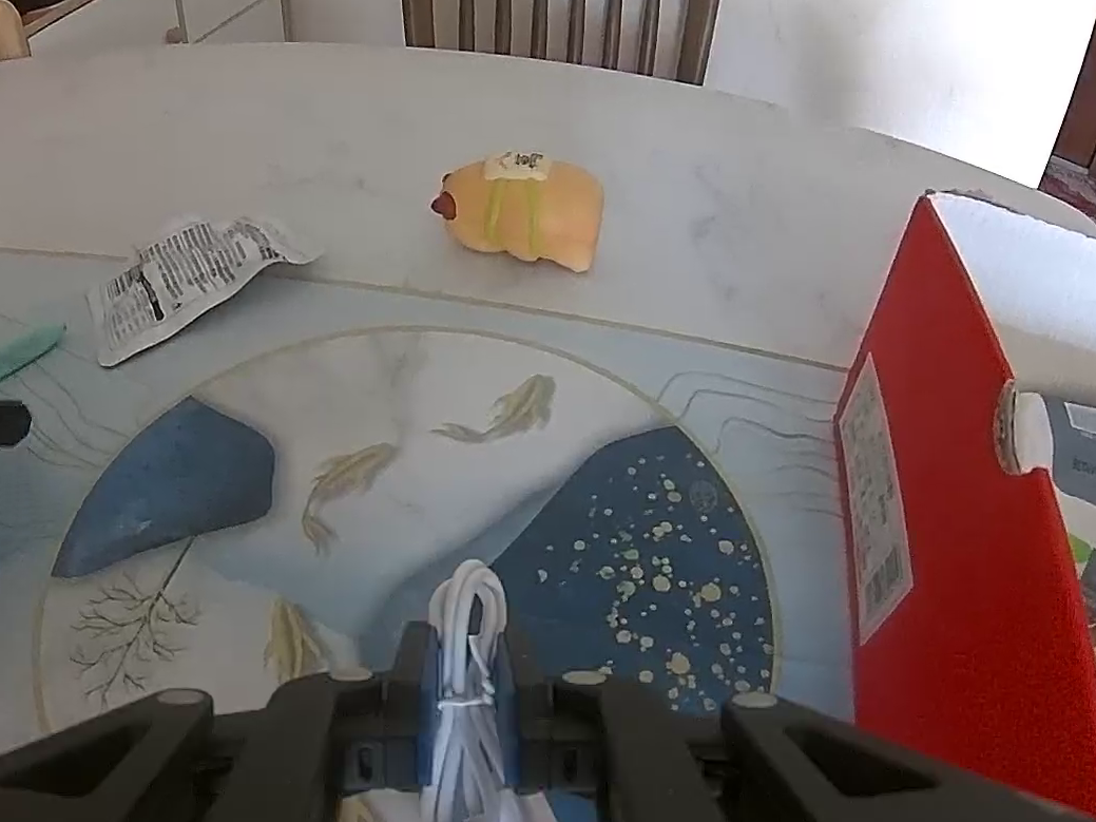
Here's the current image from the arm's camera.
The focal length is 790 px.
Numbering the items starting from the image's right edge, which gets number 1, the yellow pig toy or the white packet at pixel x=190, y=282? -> the yellow pig toy
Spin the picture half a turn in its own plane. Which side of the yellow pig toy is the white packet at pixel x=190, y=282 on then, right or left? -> right
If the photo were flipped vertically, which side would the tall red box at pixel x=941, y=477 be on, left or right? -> right
